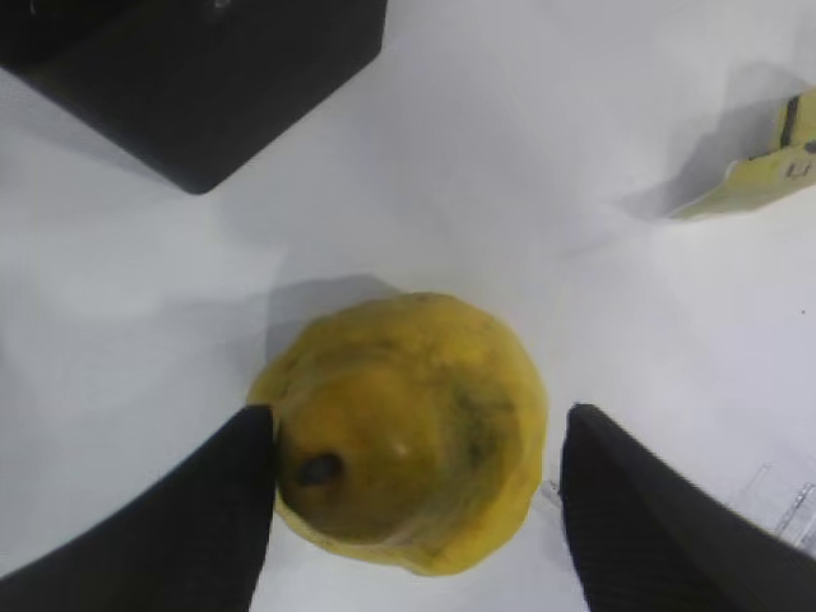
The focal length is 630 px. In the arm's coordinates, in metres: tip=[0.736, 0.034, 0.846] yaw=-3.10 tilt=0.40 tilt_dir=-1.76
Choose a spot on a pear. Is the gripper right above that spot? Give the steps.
Pear: at (408, 432)
Going straight down, the gripper lands at: (419, 450)
Gap right in the image ~ -0.004 m
Gap up in the image ~ 0.006 m
Image right, in the arm's axes = (cos(yaw), sin(yaw)) = (cos(-3.10), sin(-3.10)) = (-0.999, -0.042)
Image up, in the arm's axes = (-sin(yaw), cos(yaw)) = (0.042, -0.999)
Move = gap right * image right + gap up * image up = -0.004 * (-0.999, -0.042) + 0.006 * (0.042, -0.999) = (0.004, -0.006) m
Target = tip + move = (0.736, 0.034) + (0.004, -0.006) = (0.740, 0.028) m
Length of the move = sqrt(0.004**2 + (-0.006)**2) = 0.007 m
Lined up (within 0.02 m)? 0.007 < 0.02, so yes
